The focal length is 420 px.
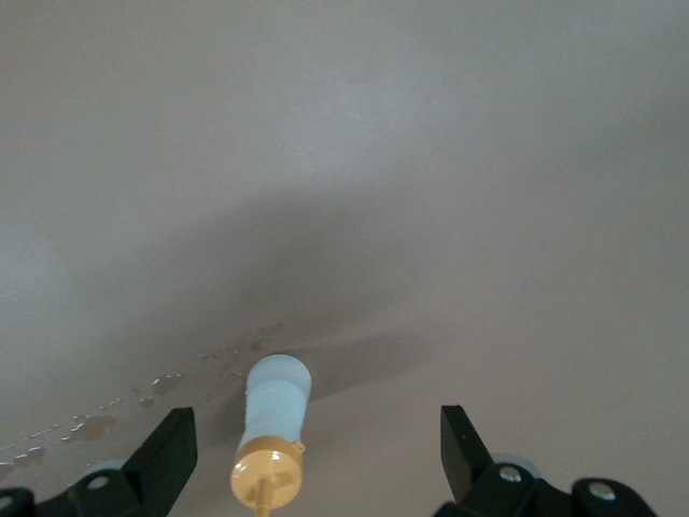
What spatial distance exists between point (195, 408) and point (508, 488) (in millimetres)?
436

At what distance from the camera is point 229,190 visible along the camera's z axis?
16.64 inches

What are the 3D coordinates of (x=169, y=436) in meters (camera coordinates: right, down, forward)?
(-0.055, 0.055, 0.129)

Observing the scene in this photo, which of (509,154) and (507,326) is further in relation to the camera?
(507,326)

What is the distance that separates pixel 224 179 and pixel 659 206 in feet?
1.583

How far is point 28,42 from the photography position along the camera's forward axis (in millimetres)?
381

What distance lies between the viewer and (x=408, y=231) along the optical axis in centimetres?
44.8

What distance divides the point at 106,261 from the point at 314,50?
0.299 m

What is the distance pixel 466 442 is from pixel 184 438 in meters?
0.093

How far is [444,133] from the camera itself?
1.417ft

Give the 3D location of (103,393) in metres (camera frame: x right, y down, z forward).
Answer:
(-0.265, 0.146, 0.451)

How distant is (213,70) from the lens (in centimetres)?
40.0

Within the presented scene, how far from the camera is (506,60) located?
424 mm

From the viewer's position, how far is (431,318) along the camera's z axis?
1.542 ft

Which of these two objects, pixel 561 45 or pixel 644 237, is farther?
pixel 644 237

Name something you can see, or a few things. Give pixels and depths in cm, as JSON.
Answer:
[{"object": "sauce", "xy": [275, 418], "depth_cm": 33.9}]

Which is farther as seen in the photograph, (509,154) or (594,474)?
(594,474)

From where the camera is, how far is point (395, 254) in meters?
0.452
